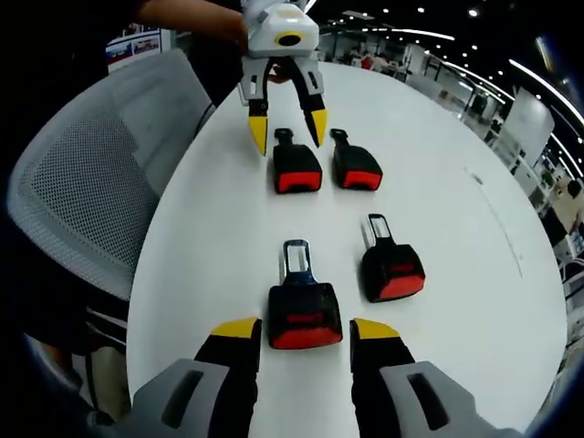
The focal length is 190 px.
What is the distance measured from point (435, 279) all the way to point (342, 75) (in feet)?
3.42

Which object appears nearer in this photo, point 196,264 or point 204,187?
point 196,264

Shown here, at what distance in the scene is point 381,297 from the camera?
0.14 metres

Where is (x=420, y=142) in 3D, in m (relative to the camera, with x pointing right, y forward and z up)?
(0.282, 0.352, 0.193)

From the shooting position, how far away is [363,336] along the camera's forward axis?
0.266 feet

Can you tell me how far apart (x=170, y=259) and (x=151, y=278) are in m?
0.03

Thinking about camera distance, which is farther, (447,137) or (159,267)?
(447,137)

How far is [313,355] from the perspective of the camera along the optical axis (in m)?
0.12

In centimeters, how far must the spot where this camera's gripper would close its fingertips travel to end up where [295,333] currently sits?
1.8

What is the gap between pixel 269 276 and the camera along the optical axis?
0.16 metres

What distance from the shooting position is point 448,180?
0.28 m

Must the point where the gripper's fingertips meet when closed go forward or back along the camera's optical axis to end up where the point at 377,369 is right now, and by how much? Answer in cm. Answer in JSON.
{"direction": "back", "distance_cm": 7.0}

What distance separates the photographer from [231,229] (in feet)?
0.61

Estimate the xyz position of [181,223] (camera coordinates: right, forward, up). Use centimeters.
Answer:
(-12.7, 18.4, 0.4)

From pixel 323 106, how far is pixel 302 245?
0.17 m

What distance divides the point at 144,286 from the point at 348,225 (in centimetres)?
21.9

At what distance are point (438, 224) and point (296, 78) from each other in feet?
0.88

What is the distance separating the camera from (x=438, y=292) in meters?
0.16

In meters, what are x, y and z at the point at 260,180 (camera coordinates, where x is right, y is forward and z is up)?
(-0.045, 0.228, 0.056)

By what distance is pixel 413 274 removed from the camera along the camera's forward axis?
137 mm

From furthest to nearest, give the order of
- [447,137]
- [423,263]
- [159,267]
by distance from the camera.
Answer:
1. [447,137]
2. [423,263]
3. [159,267]

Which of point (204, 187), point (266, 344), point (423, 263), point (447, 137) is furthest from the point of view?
point (447, 137)

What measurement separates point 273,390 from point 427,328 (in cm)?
14.8

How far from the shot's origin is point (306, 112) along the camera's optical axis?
0.21 meters

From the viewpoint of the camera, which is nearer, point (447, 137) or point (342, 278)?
point (342, 278)

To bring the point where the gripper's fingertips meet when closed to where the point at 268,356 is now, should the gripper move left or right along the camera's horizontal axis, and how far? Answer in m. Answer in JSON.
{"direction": "left", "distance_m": 0.026}

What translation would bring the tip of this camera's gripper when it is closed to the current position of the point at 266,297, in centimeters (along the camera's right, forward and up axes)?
(-2.9, 2.5, 0.3)
